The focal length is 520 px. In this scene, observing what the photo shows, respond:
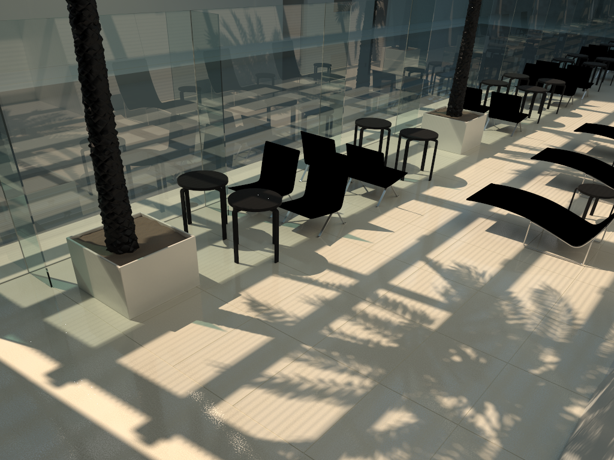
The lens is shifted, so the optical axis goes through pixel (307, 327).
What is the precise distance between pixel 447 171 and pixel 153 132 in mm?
5617

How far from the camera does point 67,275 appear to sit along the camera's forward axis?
6.37 meters

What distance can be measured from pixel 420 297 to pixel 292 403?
2.39 metres

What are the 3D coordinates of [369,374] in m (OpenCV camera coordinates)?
(0.60, 0.46, 5.08)

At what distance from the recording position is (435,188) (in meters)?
9.22

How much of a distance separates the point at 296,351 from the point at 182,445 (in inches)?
61.5

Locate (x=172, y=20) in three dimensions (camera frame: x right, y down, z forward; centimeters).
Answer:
(-167, -384, 653)

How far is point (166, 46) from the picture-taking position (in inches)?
260

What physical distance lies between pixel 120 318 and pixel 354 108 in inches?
271

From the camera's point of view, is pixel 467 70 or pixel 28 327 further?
pixel 467 70

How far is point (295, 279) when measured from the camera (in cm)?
649

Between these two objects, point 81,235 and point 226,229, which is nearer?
point 81,235

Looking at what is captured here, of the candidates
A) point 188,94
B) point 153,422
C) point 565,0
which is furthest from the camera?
point 565,0

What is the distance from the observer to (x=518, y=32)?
1439 centimetres

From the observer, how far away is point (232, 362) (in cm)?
514

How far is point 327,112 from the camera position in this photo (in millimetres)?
9382

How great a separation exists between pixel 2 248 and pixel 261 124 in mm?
4396

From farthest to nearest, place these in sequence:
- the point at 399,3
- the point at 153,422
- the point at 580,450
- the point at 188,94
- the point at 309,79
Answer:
1. the point at 399,3
2. the point at 309,79
3. the point at 188,94
4. the point at 153,422
5. the point at 580,450

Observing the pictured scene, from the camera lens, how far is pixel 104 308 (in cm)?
583

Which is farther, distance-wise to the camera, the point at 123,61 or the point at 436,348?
the point at 123,61

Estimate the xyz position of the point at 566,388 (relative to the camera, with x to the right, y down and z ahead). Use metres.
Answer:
(2.50, 0.59, 5.02)

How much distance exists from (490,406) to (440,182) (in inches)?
230

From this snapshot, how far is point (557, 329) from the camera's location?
230 inches
